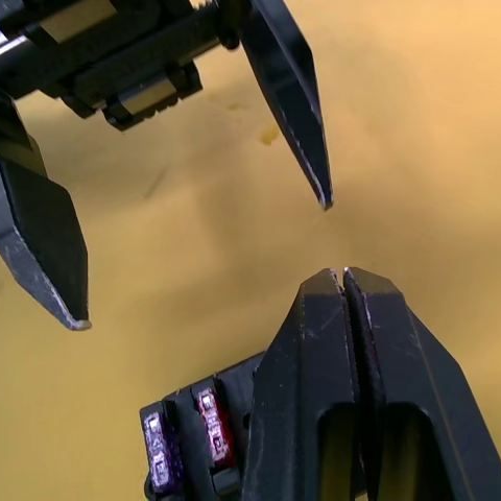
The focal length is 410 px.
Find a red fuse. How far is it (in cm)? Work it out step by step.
Pixel: (219, 437)
Edges: (206, 389), (228, 467)
Size in the image = sqrt((228 - 206)^2 + (467 - 389)^2) = 81 px
True size ≈ 2.2 cm
Distance = focal length * true size / size in the image = 410 * 2.2 / 81 = 11.1 cm
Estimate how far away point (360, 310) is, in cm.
7.6
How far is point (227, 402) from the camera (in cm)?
12.2
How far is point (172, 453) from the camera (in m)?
0.11
